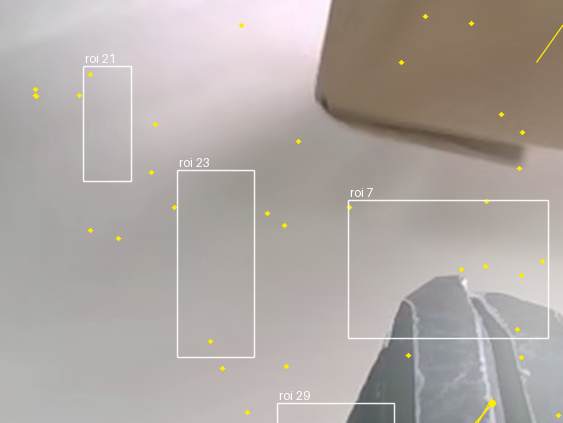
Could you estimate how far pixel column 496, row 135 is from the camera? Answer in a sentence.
The estimated depth of pixel column 496, row 135 from the camera is 20.1 cm.
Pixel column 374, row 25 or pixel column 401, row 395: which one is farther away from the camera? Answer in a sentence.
Of pixel column 374, row 25 and pixel column 401, row 395, the camera is farther from pixel column 374, row 25.
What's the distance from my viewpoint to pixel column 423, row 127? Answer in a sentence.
From the viewpoint of this photo, pixel column 423, row 127 is 21.7 cm away.
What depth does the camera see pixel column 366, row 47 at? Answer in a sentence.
The distance from the camera to pixel column 366, row 47 is 22.3 cm.
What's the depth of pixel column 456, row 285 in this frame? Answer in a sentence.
From the look of it, pixel column 456, row 285 is 8.6 cm from the camera.
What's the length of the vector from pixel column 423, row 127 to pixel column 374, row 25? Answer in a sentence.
distance from pixel column 423, row 127 to pixel column 374, row 25 is roughly 3.1 cm
